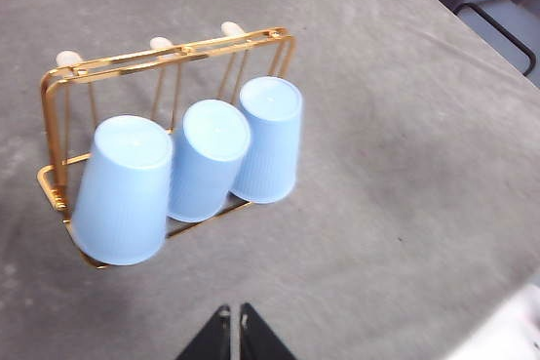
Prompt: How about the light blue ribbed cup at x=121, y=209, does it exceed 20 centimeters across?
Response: Nope

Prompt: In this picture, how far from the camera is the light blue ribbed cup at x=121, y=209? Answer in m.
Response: 0.336 meters

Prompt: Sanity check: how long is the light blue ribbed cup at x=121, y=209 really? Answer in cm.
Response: 12.6 centimeters

